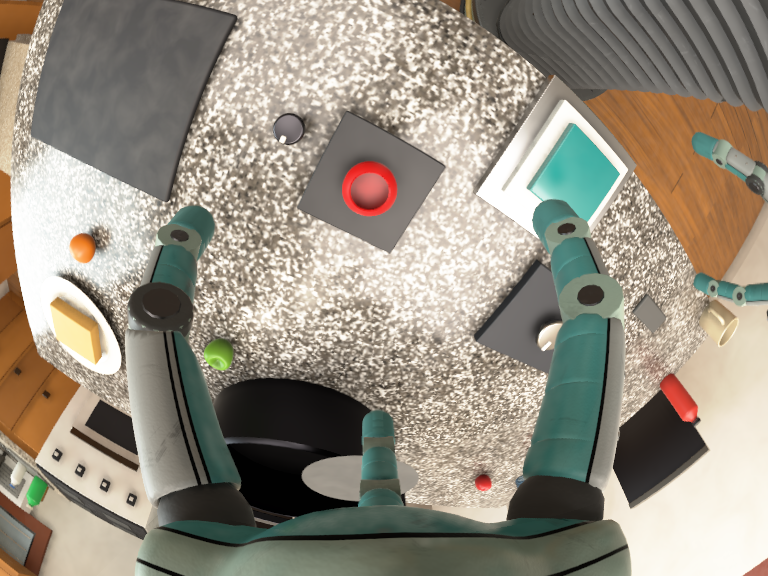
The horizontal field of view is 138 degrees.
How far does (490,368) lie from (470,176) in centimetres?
34.5

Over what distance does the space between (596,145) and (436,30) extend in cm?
24.1

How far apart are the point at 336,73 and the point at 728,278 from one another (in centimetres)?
282.1

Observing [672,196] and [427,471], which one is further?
[672,196]

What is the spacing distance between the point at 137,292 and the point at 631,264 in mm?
626

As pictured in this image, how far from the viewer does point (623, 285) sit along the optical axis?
0.463 meters

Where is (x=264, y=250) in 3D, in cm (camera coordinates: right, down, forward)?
(-16.1, -5.1, 40.7)

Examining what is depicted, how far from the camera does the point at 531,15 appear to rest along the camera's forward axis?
46.3 cm

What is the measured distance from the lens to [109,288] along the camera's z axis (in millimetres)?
422

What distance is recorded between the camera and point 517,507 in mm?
43

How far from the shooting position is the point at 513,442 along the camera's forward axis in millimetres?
701

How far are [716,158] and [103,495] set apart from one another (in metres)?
2.108

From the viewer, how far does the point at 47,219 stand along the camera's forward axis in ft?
1.112

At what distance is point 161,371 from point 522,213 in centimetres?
41.0

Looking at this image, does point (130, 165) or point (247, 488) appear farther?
point (247, 488)

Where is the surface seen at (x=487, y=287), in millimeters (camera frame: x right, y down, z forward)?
(153, -1, 452)

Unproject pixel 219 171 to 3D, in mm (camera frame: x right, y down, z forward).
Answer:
(-208, -147, 346)

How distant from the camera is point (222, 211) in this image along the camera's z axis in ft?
1.226

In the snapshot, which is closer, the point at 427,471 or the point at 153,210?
the point at 153,210

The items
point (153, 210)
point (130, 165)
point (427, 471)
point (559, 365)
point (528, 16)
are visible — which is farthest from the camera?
point (427, 471)

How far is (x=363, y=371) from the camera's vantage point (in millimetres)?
530

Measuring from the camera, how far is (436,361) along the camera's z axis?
0.525 metres

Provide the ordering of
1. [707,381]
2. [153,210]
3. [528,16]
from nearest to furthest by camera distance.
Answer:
1. [153,210]
2. [528,16]
3. [707,381]
